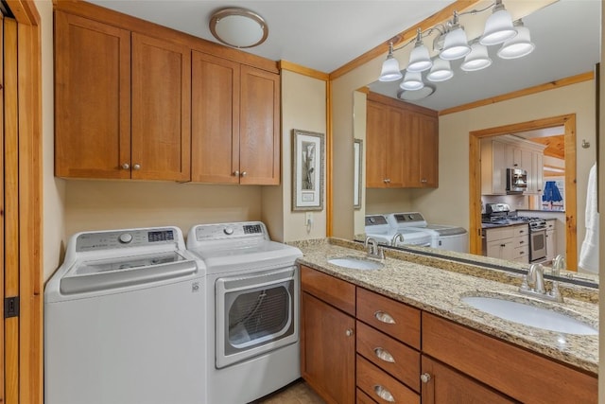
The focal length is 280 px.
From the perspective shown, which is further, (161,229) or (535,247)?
(161,229)

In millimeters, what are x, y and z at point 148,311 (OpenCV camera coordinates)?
(-759, 542, 1379)

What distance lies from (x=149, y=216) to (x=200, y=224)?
1.18 feet

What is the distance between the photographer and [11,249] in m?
1.04

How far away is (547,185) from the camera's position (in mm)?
1303

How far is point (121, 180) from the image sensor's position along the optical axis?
5.99 ft

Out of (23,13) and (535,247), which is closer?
(23,13)

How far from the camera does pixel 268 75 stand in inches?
85.7

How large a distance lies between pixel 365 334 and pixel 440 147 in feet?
3.97

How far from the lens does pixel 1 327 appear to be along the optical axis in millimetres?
1013

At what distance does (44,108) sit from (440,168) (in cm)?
213

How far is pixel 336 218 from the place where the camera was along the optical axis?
2.45 m

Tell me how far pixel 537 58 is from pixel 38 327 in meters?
2.47

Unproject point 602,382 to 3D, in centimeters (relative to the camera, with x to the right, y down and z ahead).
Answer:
(56, 34, 52)

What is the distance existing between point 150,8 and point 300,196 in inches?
60.3

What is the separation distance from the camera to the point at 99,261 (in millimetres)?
1623

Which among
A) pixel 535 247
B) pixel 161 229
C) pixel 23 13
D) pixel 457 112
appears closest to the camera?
pixel 23 13

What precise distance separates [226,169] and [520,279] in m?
1.81

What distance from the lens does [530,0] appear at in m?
1.28

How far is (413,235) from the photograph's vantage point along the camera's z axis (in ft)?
6.24

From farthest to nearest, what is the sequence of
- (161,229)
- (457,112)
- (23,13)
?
(161,229) > (457,112) > (23,13)

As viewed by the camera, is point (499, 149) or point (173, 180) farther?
point (173, 180)

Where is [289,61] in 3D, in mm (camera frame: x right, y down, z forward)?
(-101, -1109, 2213)
